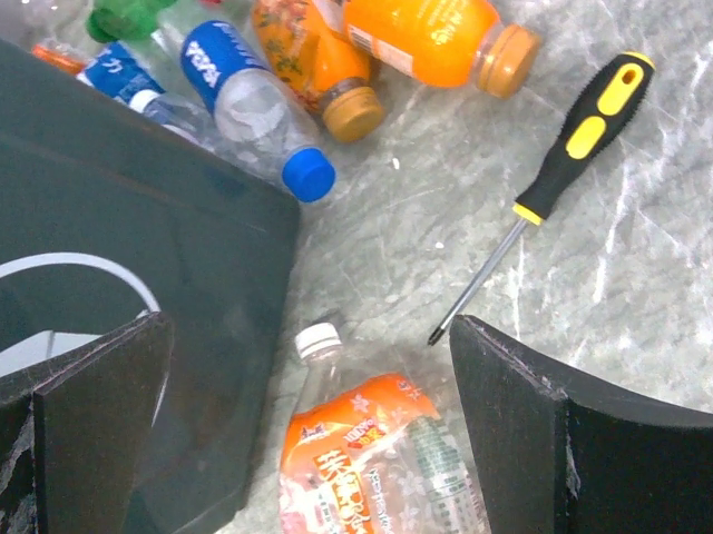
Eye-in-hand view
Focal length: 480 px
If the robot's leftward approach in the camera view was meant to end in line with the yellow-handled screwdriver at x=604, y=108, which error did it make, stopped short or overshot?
overshot
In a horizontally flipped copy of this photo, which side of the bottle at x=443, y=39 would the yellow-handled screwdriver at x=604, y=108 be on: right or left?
left
